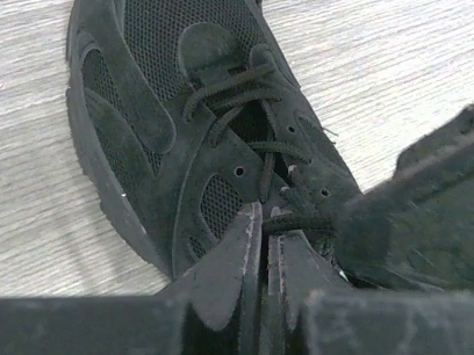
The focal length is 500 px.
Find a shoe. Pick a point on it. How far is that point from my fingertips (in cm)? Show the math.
Where the fingertips would meet: pixel (260, 218), depth ≈ 14.9 cm
Shoe: pixel (201, 140), depth ≈ 20.1 cm
Forward = object depth − fingertip depth = 20.1 − 14.9 = 5.2 cm
Right of the fingertips ≈ -2.5 cm
Down from the fingertips ≈ -2.5 cm
Straight-line distance = √(forward² + right² + down²) = √(5.2² + (-2.5)² + (-2.5)²) = 6.3 cm
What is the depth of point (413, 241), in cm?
9.2
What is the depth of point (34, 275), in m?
0.24
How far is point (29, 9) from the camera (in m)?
0.25
